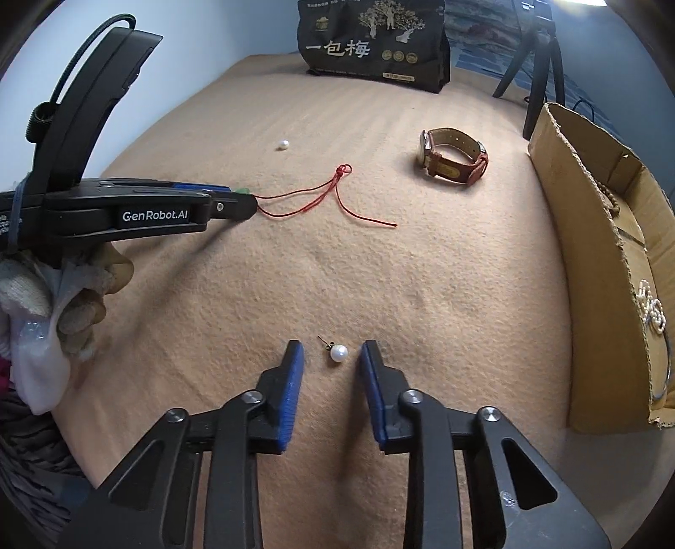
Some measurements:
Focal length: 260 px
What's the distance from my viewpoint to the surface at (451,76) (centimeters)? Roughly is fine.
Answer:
approx. 30 cm
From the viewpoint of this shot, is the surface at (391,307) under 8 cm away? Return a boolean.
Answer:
false
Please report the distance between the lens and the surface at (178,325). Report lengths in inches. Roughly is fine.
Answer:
approx. 6 in
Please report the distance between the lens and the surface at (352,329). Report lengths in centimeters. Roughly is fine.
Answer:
approx. 13 cm
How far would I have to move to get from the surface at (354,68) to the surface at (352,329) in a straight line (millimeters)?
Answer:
approx. 381 mm
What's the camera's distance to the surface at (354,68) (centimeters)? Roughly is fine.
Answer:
approx. 29 cm
